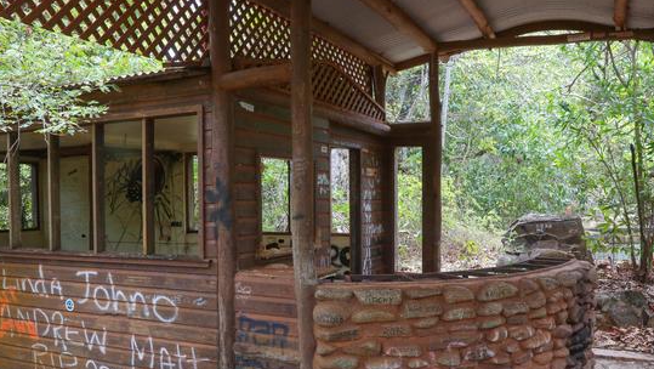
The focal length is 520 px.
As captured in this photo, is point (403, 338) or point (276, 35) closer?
point (403, 338)

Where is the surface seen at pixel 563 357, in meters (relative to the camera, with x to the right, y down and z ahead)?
(2.00, 1.46, 4.39)

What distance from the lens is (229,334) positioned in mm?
4511

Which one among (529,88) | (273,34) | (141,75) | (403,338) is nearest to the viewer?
(403,338)

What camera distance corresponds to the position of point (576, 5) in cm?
583

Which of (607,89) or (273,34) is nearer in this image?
(273,34)

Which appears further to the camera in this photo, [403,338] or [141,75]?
[141,75]

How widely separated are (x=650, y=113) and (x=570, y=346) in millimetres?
5253

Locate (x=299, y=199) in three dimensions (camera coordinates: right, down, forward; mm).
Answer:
(-208, 113, 3844)

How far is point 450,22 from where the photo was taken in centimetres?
650

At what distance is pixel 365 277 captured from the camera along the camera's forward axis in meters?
4.09

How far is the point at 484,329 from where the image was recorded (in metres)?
3.89

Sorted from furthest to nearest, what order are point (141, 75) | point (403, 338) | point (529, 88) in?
1. point (529, 88)
2. point (141, 75)
3. point (403, 338)

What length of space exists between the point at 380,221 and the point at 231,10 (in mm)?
4432

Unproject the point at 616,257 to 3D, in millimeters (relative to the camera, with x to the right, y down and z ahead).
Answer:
(6446, 1634, 11575)

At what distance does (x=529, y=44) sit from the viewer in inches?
265

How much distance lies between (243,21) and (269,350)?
9.99 feet

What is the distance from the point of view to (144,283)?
502 cm

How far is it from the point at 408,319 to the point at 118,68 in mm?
4771

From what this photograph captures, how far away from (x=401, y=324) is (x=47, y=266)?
13.7 ft

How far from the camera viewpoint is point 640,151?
8509 millimetres

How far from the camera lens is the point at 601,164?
1159 centimetres

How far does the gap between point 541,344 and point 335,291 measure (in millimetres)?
1767
